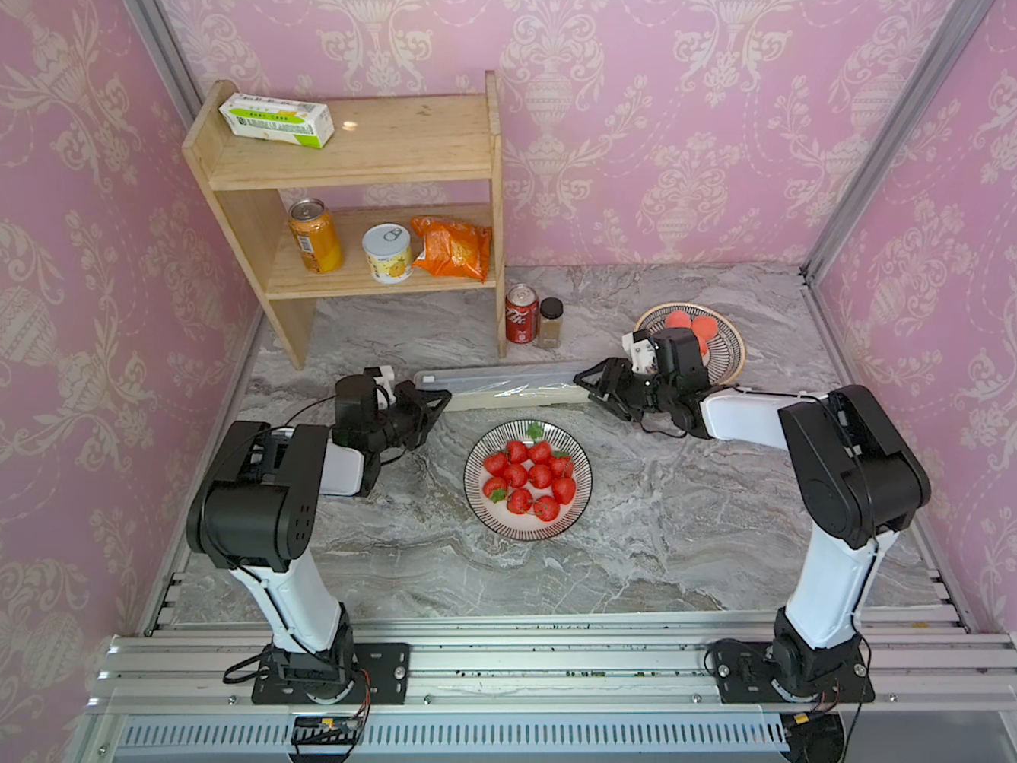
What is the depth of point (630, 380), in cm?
88.3
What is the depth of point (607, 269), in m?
1.235
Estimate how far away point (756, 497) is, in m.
0.910
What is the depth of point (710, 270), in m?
1.236
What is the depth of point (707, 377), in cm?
80.7
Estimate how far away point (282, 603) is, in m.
0.562
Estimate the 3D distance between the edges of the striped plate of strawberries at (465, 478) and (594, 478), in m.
0.206
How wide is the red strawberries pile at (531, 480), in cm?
13.9
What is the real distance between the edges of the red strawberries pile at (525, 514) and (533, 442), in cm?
11.5
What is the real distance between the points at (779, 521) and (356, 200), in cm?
95.1
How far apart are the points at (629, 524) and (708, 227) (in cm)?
63.9
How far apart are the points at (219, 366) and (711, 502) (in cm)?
91.8
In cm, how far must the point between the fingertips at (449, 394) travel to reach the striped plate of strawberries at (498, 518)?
21.9
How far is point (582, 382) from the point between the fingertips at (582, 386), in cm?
4.0
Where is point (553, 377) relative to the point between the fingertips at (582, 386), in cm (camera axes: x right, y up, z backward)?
-4.8, 1.3, -2.4
